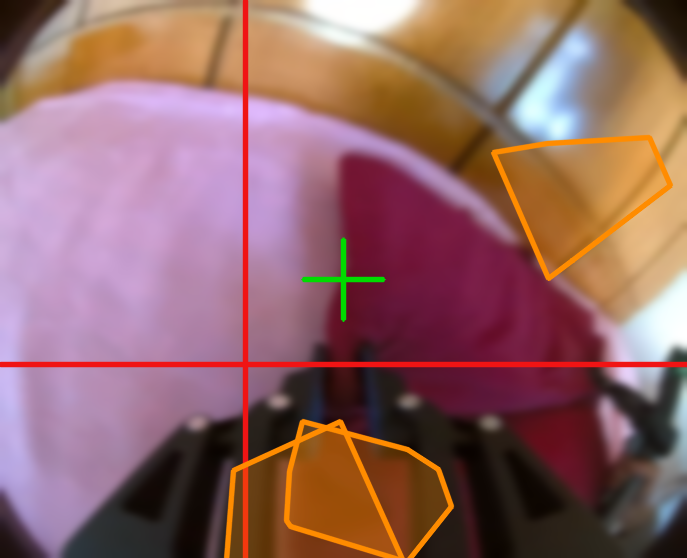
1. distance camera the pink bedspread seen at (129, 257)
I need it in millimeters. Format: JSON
{"result_mm": 109}
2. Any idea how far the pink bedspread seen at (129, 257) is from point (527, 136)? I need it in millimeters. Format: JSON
{"result_mm": 483}
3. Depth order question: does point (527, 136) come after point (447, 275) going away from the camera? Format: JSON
{"result": true}
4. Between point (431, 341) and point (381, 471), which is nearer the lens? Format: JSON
{"result": "point (381, 471)"}
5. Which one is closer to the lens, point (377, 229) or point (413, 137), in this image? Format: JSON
{"result": "point (377, 229)"}
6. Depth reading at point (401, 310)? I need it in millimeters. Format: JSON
{"result_mm": 138}
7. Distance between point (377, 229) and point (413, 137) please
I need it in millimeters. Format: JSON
{"result_mm": 258}
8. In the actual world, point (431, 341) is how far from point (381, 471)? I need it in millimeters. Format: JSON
{"result_mm": 74}
